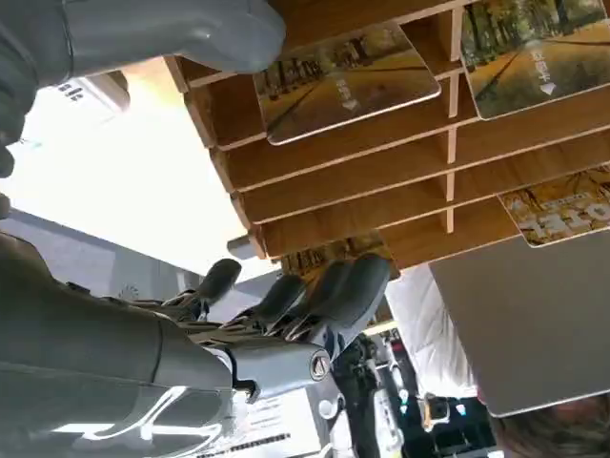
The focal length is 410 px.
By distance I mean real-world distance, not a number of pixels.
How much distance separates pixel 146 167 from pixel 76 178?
52 millimetres

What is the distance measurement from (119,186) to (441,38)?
272 mm

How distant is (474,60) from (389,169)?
0.193ft

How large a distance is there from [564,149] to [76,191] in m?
0.33

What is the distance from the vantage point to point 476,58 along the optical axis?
0.16 m

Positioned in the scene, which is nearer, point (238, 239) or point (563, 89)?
point (563, 89)

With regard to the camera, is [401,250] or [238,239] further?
[238,239]

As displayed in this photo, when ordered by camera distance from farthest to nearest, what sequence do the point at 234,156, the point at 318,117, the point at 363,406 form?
1. the point at 363,406
2. the point at 234,156
3. the point at 318,117

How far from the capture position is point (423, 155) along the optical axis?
19.9 cm

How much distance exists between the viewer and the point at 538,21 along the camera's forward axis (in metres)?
0.16

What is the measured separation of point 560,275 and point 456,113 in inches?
9.50

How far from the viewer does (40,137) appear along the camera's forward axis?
217mm

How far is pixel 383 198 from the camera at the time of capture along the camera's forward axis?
22.0 cm

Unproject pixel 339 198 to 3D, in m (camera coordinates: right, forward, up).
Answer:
(0.016, 0.197, 0.014)

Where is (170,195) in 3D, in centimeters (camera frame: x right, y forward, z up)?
(-12.3, 37.3, 3.1)

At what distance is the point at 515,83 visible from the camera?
0.16m

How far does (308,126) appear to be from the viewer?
12.5 centimetres

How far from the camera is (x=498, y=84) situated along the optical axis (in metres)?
0.16

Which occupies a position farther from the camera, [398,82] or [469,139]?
[469,139]

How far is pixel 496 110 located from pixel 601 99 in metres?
0.08

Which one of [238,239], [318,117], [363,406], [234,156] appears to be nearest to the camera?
[318,117]

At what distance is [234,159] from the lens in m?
0.19

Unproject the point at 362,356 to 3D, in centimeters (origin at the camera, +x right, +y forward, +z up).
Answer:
(29.2, 210.5, -65.0)
